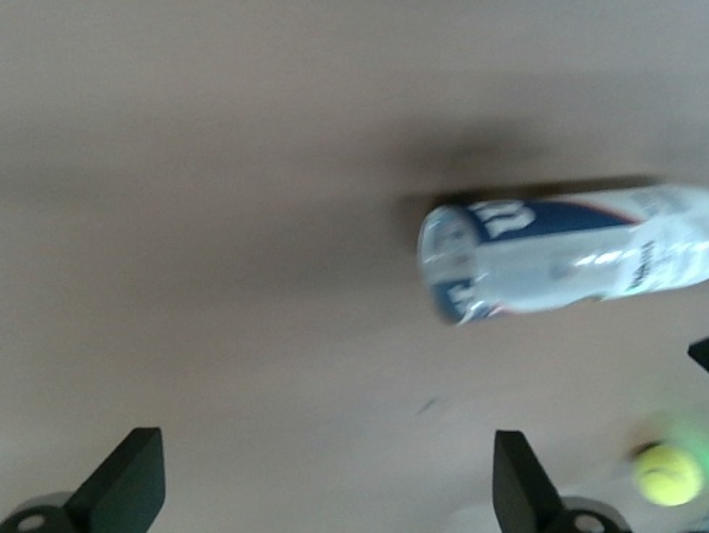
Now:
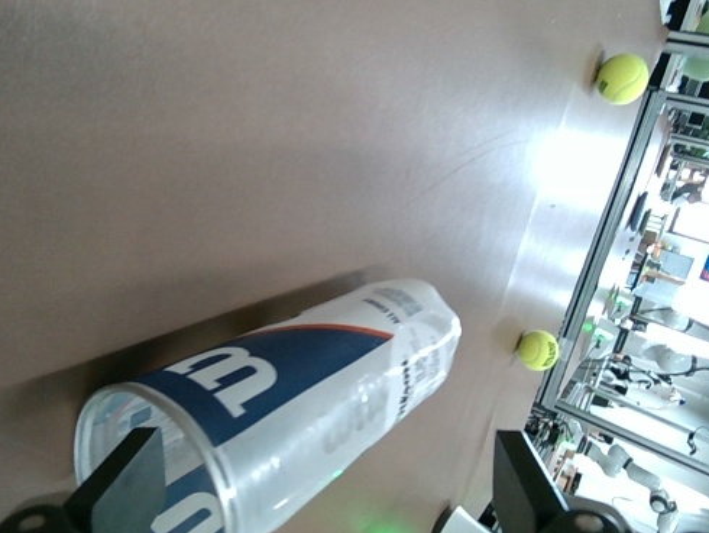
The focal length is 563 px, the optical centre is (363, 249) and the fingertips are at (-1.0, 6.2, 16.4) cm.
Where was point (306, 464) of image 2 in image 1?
[535, 279]
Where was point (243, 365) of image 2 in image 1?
[514, 210]
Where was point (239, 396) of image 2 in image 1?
[499, 227]
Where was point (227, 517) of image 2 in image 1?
[475, 289]
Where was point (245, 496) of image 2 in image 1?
[487, 280]
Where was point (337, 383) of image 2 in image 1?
[576, 242]
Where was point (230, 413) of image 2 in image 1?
[489, 235]
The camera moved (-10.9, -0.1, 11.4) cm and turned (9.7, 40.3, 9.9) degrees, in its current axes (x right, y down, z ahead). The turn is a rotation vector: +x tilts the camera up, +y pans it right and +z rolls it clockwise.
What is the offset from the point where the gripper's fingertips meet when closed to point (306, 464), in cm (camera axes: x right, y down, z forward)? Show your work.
In image 1: (535, 279)
Lens distortion: small
Without the rotation = (535, 279) rotated by (-9.7, -40.3, -9.9) degrees = (133, 388)
Shift in x = 133 - 306 = -173 px
Pixels from centre = 133 - 363 = -230 px
Depth = (focal length * move right - pixels from centre * move ahead) / shift = (563 * (-10.9) - (-230) * 11.4) / (-173) = (-6136.7 - (-2622)) / (-173) = -3514.7 / (-173) = 20.3 cm
Right of the camera = (x - centre x) * depth / focal length = (306 - 363) * 20.3 / 563 = -2.1 cm
Down from the camera = (y - centre y) * depth / focal length = (464 - 249) * 20.3 / 563 = 7.8 cm
From the fingertips = (right, down, depth) - fingertips = (-2.1, 7.8, 20.3) - (-1.0, 6.2, 16.4) = (-1.1, 1.6, 3.9) cm
Would closing now pinch that exact spot? no
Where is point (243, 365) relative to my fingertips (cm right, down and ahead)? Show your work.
In image 1: (514, 210)
Lens distortion: small
Without the rotation = (514, 210) rotated by (-9.7, -40.3, -9.9) degrees = (97, 320)
Shift in x = 97 - 243 = -146 px
Pixels from centre = 97 - 363 = -266 px
Depth = (focal length * move right - pixels from centre * move ahead) / shift = (563 * (-10.9) - (-266) * 11.4) / (-146) = (-6136.7 - (-3032.4)) / (-146) = -3104.3 / (-146) = 21.3 cm
Right of the camera = (x - centre x) * depth / focal length = (243 - 363) * 21.3 / 563 = -4.5 cm
Down from the camera = (y - centre y) * depth / focal length = (365 - 249) * 21.3 / 563 = 4.4 cm
From the fingertips = (right, down, depth) - fingertips = (-4.5, 4.4, 21.3) - (-1.0, 6.2, 16.4) = (-3.5, -1.8, 4.9) cm
Would closing now pinch that exact spot? no
